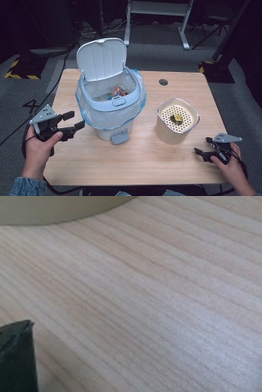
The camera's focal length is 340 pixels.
Q: What's the z-distance of point column 138, row 312 from the camera?
A: ~11.5 cm.
Q: Check: point column 232, row 341 nearer than 20 cm to camera? Reply YES or NO.
A: YES.
Q: please estimate depth for point column 129, row 283
A: ~12.1 cm.
Q: How far is it from point column 91, row 267 over to point column 229, row 378?
A: ~6.1 cm.
Q: In terms of distance to the camera, which is greater: point column 91, row 267 or point column 229, row 378?
A: Point column 91, row 267.
Q: Estimate the camera's range to point column 20, row 298.
A: ~11.8 cm.
Q: Based on this photo, what's the distance between point column 58, row 298 and point column 138, row 312?
A: ~2.8 cm.
Q: How far is point column 20, row 298 from point column 232, row 341?
A: ~7.3 cm.
